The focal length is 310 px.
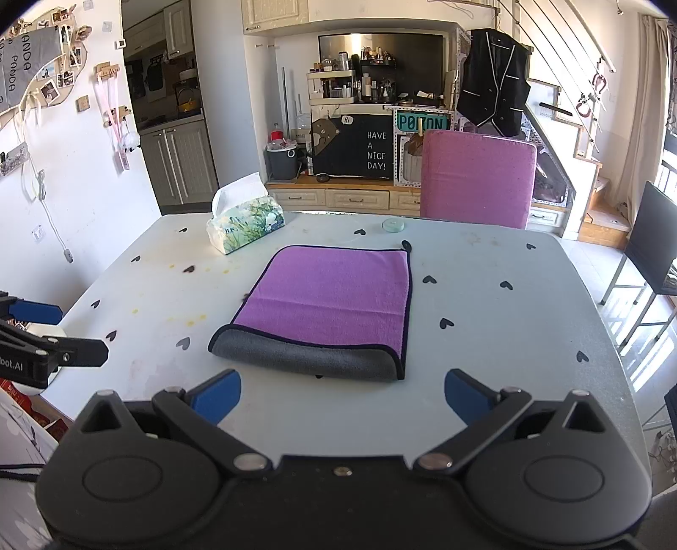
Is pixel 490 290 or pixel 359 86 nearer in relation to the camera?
pixel 490 290

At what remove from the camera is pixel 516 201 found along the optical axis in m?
1.79

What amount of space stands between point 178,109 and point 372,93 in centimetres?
168.2

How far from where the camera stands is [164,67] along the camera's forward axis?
6.785ft

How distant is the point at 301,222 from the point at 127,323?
0.48 metres

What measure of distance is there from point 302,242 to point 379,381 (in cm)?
40.0

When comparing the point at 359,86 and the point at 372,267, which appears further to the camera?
the point at 359,86

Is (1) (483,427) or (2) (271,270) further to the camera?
(2) (271,270)

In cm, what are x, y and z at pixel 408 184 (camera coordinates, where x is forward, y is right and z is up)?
(214.3, 45.9, 78.4)

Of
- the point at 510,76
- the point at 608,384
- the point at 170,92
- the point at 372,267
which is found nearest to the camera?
the point at 608,384

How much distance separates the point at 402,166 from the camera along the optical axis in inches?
80.98

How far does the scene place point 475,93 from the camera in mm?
1546

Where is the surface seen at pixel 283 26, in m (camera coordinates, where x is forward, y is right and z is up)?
(1.493, -0.410, 1.765)

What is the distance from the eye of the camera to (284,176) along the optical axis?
235.1 centimetres

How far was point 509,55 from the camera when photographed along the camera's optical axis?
1.32 metres

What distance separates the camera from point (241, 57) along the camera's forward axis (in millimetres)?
1657

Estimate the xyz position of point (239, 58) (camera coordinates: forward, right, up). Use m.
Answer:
(1.666, -0.745, 1.649)

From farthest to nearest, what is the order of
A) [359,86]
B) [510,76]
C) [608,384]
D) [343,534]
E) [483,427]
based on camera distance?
[359,86] > [510,76] > [608,384] > [483,427] > [343,534]

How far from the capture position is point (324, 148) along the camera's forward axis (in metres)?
2.16

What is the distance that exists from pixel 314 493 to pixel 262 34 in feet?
8.65

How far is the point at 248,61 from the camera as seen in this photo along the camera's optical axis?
1704 mm

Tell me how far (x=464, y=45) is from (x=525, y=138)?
2.428 feet

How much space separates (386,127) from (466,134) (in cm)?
57.1
